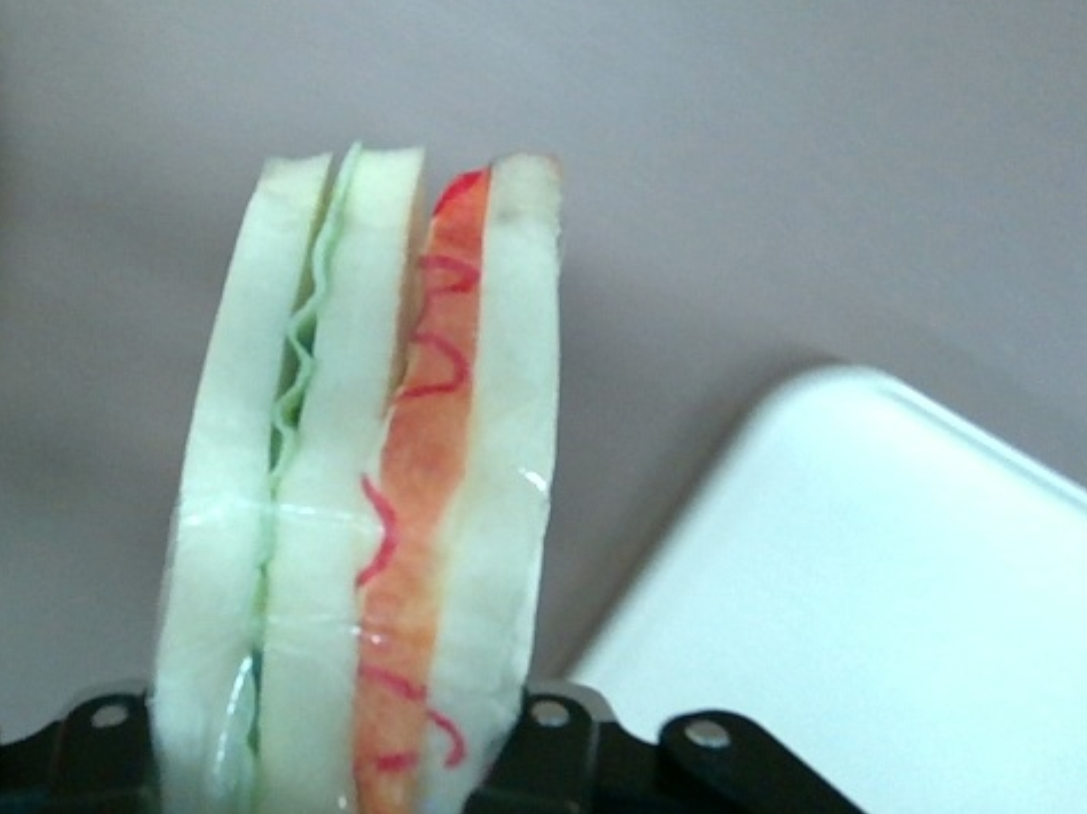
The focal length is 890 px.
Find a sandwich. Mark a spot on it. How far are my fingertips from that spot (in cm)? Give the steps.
Where the fingertips would meet: pixel (357, 636), depth: about 16.3 cm
Sandwich: pixel (354, 578), depth: about 11.0 cm
Ahead = object depth - fingertip depth = 11.0 - 16.3 = -5.3 cm
Right of the fingertips: about 0.4 cm
Down from the fingertips: about -2.4 cm
Total distance = sqrt(ahead^2 + right^2 + down^2) = sqrt((-5.3)^2 + 0.4^2 + (-2.4)^2) = 5.8 cm
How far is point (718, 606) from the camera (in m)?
0.316
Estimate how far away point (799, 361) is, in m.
0.295
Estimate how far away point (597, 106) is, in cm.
27.6
